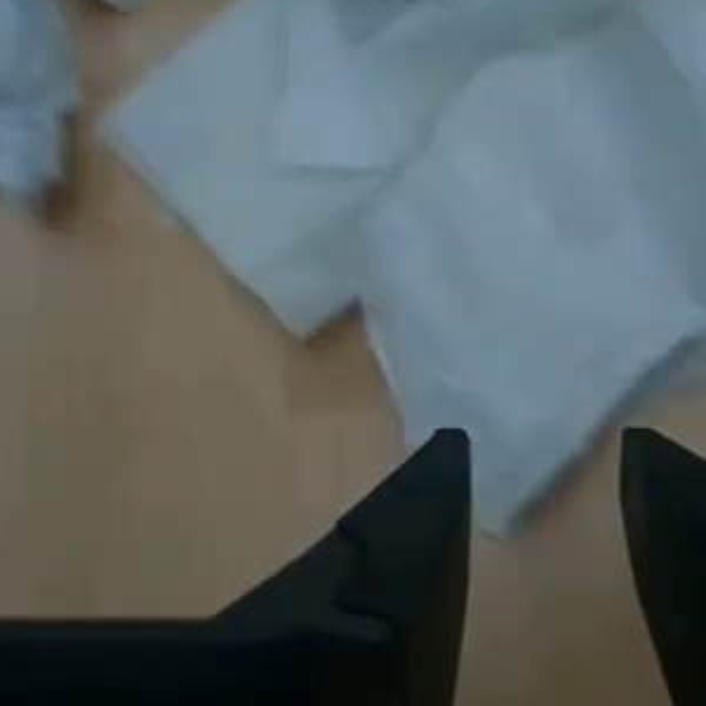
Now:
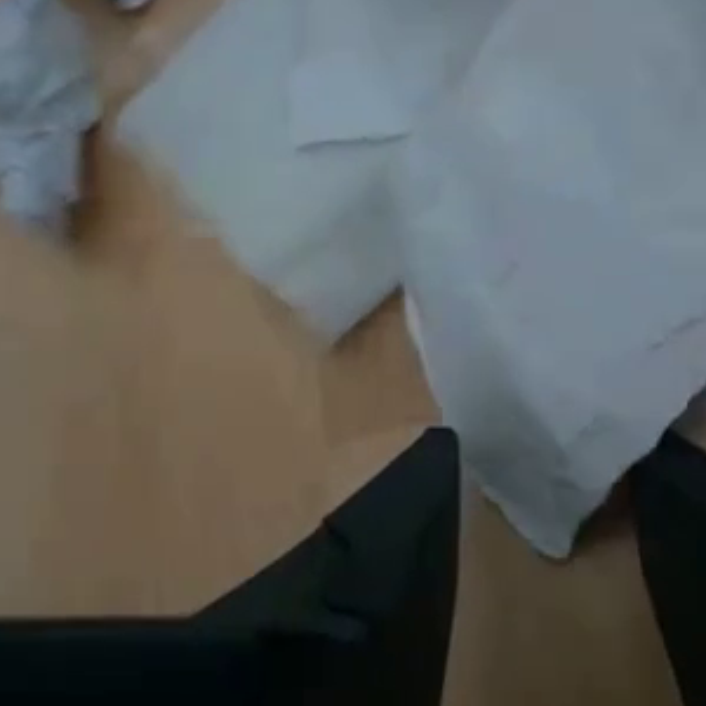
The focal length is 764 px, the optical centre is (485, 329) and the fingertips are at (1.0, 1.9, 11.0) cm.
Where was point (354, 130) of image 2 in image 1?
[331, 159]
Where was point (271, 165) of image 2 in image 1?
[255, 181]
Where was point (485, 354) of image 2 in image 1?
[444, 370]
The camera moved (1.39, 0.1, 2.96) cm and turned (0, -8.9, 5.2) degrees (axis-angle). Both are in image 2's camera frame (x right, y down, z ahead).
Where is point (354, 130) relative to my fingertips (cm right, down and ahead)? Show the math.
Match in image 1: (331, 159)
Lens distortion: small
Without the rotation = (331, 159) rotated by (0, 8.9, -5.2) degrees = (437, 171)
Parallax in x = 437 - 354 = 83 px
Pixels from centre = 437 - 485 = -48 px
Depth = (focal length · move right - pixels from centre · move ahead) / parallax = (764 · 1.39 - (-48) · 2.96) / 83 = (1061.96 - (-142.08)) / 83 = 1204.04 / 83 = 14.5 cm
Right of the camera = (x - centre x) · depth / focal length = (354 - 485) · 14.5 / 764 = -2.5 cm
Down from the camera = (y - centre y) · depth / focal length = (130 - 329) · 14.5 / 764 = -3.8 cm
Offset = (right, down, depth) - fingertips = (-2.5, -3.8, 14.5) - (1.0, 1.9, 11.0) = (-3.5, -5.7, 3.5) cm
Between the fingers? no
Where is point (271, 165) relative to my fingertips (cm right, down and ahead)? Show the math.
Match in image 1: (255, 181)
Lens distortion: small
Without the rotation = (255, 181) rotated by (0, 8.9, -5.2) degrees = (368, 202)
Parallax in x = 368 - 271 = 97 px
Pixels from centre = 368 - 485 = -117 px
Depth = (focal length · move right - pixels from centre · move ahead) / parallax = (764 · 1.39 - (-117) · 2.96) / 97 = (1061.96 - (-346.32)) / 97 = 1408.28 / 97 = 14.5 cm
Right of the camera = (x - centre x) · depth / focal length = (271 - 485) · 14.5 / 764 = -4.1 cm
Down from the camera = (y - centre y) · depth / focal length = (165 - 329) · 14.5 / 764 = -3.1 cm
Offset = (right, down, depth) - fingertips = (-4.1, -3.1, 14.5) - (1.0, 1.9, 11.0) = (-5.1, -5.0, 3.5) cm
Between the fingers? no
